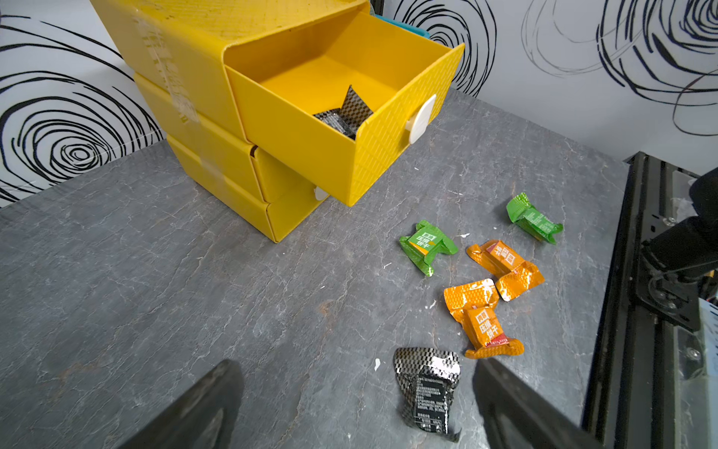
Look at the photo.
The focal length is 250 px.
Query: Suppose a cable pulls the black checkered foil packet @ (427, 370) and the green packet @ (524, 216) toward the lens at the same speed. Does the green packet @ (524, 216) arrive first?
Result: no
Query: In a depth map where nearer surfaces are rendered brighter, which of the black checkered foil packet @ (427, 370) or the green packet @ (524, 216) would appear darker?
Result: the green packet
